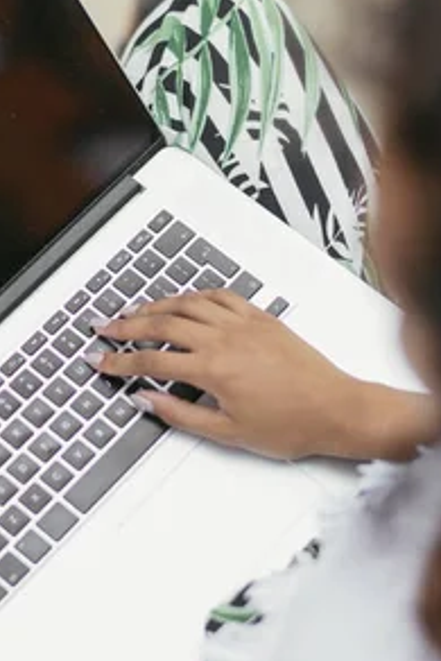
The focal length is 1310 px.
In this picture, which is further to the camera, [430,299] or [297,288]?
[297,288]

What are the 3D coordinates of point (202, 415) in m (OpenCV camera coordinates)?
(-0.01, 0.04, 0.70)

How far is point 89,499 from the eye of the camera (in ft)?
2.31

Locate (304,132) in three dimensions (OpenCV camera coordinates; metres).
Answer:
(0.05, -0.12, 0.79)

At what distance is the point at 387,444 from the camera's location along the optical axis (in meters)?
0.69

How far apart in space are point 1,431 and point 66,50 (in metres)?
0.21

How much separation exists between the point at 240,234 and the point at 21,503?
204mm

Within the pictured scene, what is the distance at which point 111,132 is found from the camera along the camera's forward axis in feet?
2.49

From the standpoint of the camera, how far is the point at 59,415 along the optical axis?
73cm

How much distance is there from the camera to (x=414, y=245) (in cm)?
41

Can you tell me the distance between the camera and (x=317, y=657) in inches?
21.4

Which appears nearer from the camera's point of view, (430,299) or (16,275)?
(430,299)

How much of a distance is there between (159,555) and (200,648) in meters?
0.05

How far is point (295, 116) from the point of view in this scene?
795 mm

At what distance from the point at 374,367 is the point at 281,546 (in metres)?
0.12

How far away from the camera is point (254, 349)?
71cm

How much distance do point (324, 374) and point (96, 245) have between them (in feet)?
0.53

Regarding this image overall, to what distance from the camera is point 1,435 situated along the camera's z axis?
0.72 meters

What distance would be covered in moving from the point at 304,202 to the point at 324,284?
6 centimetres

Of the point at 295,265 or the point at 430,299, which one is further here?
the point at 295,265

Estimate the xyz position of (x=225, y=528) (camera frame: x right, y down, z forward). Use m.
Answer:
(0.00, 0.10, 0.70)
